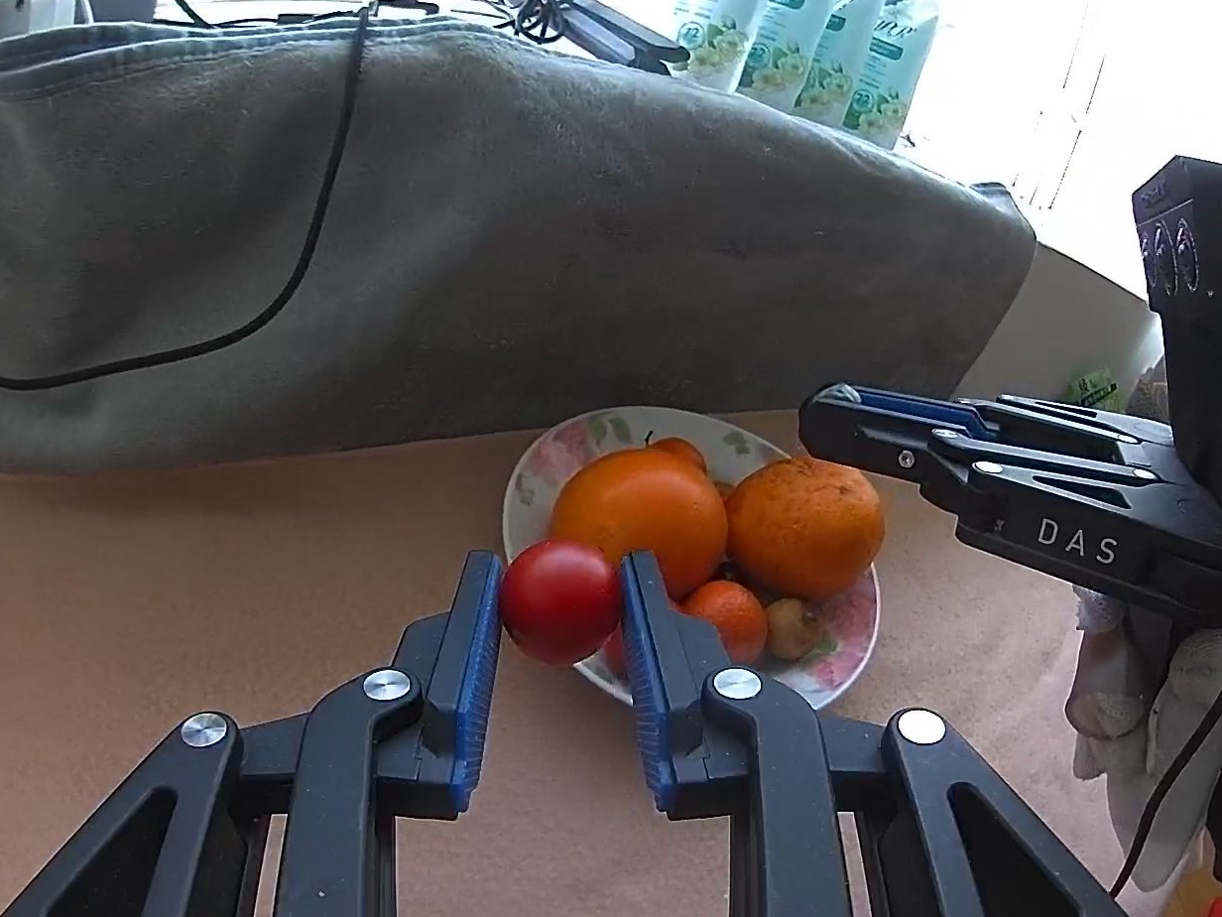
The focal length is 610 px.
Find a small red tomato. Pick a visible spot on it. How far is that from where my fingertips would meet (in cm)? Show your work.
Where the fingertips would meet: pixel (561, 570), depth ≈ 13.1 cm
Small red tomato: pixel (559, 587), depth ≈ 10.9 cm
Ahead = object depth - fingertip depth = 10.9 - 13.1 = -2.2 cm
Right of the fingertips ≈ 0.0 cm
Down from the fingertips ≈ -0.2 cm
Distance = √(ahead² + right² + down²) = √((-2.2)² + 0.0² + (-0.2)²) = 2.2 cm
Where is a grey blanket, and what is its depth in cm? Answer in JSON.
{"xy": [549, 237], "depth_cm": 22.8}
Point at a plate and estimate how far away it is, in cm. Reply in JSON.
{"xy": [851, 613], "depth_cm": 24.3}
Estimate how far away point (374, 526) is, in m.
0.253
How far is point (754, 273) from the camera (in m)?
0.292
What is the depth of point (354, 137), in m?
0.190
